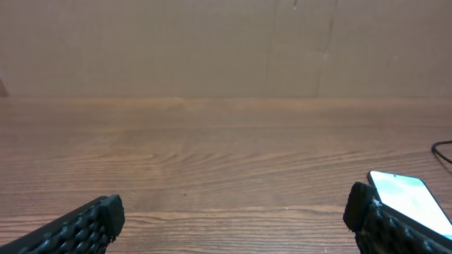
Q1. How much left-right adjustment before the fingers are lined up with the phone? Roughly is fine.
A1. 25 cm right

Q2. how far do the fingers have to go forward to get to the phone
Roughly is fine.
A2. Roughly 18 cm

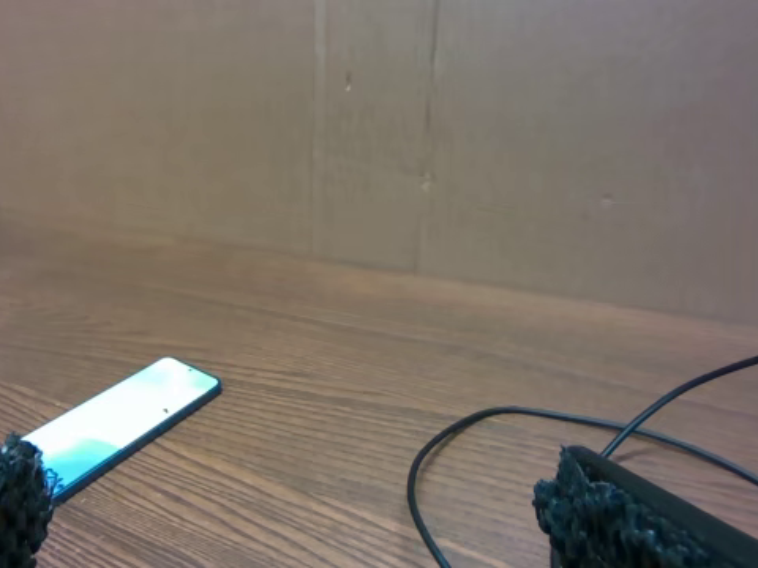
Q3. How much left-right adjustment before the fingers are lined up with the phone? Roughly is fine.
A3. 14 cm left

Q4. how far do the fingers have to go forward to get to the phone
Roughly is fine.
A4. Roughly 25 cm

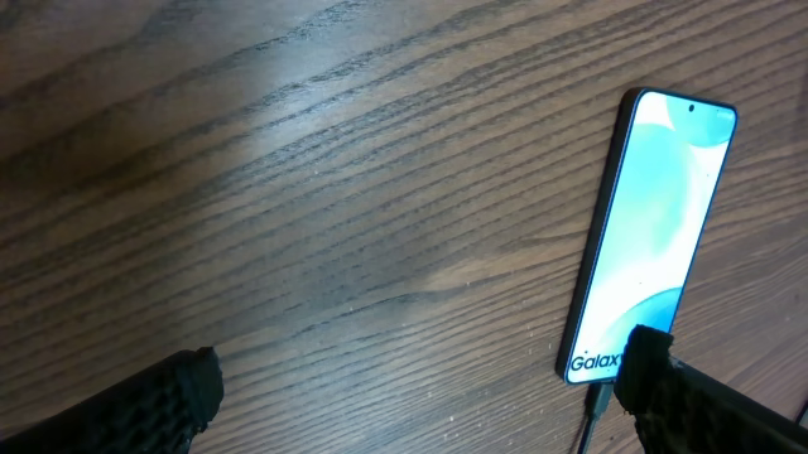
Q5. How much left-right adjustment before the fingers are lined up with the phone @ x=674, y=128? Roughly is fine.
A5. 13 cm right

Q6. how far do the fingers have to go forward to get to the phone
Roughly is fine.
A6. Roughly 13 cm

